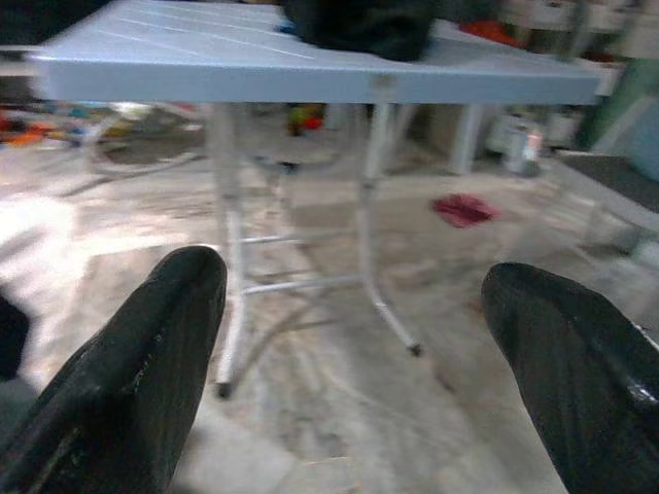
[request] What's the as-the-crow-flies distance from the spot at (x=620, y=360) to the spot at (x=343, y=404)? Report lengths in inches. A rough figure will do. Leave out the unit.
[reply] 37
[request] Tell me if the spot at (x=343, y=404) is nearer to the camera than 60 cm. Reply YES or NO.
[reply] NO.
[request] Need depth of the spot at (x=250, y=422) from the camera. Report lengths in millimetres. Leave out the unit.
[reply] 881
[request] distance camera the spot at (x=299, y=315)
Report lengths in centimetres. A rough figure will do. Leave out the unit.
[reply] 114
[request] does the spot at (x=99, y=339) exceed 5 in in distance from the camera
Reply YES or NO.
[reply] NO.
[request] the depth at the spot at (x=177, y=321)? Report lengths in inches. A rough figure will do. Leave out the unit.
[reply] 3
